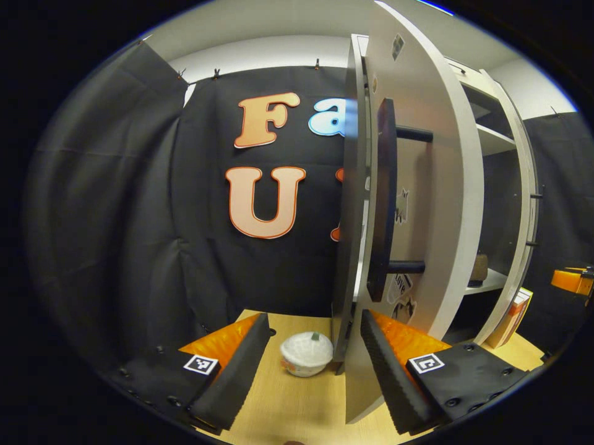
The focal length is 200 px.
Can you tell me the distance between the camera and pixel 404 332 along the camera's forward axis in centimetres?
9.2

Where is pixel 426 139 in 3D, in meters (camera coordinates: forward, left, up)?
(0.123, -0.103, 0.078)

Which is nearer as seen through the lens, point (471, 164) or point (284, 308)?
point (471, 164)

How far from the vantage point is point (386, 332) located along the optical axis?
0.322ft

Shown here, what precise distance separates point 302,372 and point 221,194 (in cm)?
80.9

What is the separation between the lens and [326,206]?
77.0 centimetres

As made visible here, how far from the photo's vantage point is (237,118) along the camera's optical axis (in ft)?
2.579

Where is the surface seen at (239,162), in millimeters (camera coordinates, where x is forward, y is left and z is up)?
(794, 250, 290)

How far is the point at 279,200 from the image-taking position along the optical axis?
785 millimetres

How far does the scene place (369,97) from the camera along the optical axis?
0.305 metres

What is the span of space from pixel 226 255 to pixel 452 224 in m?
0.865

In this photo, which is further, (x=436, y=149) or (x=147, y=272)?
(x=147, y=272)

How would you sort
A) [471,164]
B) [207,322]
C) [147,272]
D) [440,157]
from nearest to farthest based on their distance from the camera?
1. [471,164]
2. [440,157]
3. [147,272]
4. [207,322]

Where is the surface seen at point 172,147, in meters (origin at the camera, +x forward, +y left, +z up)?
(0.780, 0.631, 0.423)

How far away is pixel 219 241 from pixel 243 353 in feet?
2.684

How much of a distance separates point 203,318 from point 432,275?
3.526ft

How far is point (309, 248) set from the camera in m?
0.805

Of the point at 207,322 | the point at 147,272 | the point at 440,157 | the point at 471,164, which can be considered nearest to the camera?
the point at 471,164

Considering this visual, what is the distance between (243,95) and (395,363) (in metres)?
1.137

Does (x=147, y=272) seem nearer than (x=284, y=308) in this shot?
Yes

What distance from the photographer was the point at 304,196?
2.537ft

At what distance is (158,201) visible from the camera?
725 mm

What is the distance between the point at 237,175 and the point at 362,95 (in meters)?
0.622
